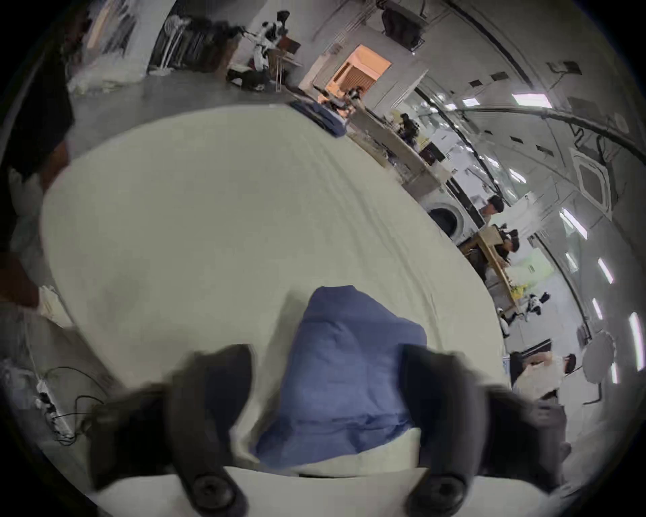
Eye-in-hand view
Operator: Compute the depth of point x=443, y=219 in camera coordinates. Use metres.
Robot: 1.440 metres
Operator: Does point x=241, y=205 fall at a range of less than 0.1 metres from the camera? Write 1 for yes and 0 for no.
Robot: 0
